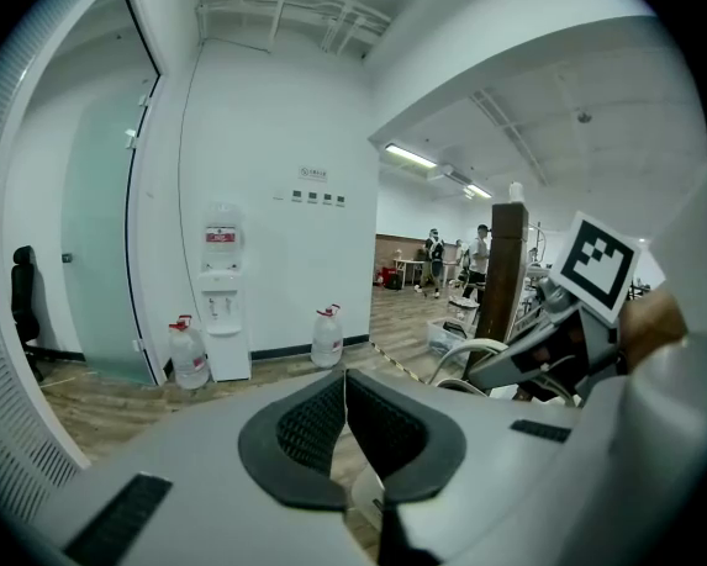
Say how far pixel (495, 217) is from pixel (368, 179). (in m)
about 1.29 meters

Camera-to-pixel (495, 217) range (m)?
about 0.69 meters

Let me know the depth of pixel (233, 274). (in m)
about 1.07 meters

Between pixel (368, 201) and pixel (432, 191), which is nearer the lens?
pixel (368, 201)

How much distance separates the camera from pixel (448, 126) (m)?
about 2.63 meters

